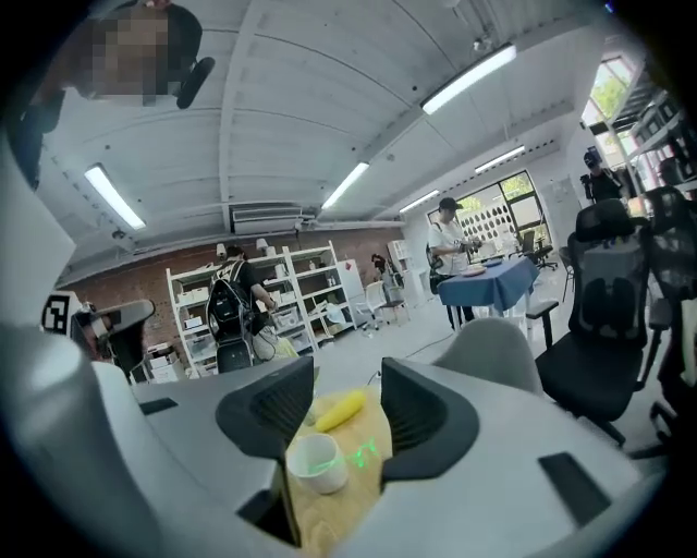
How far is the spot at column 341, row 349 from me, looking through this camera?
1. 2.7m 2. 4.0m 3. 1.9m
1.
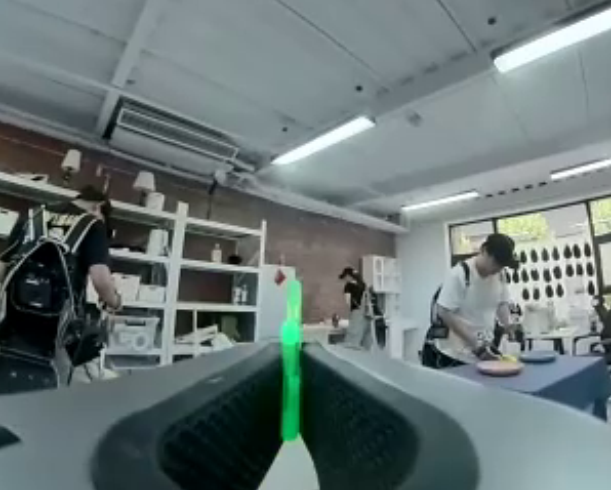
How far is the spot at column 530, row 105 from me, looking through this camera?
1. 2.5m 2. 3.6m 3. 5.3m 4. 1.7m
1.
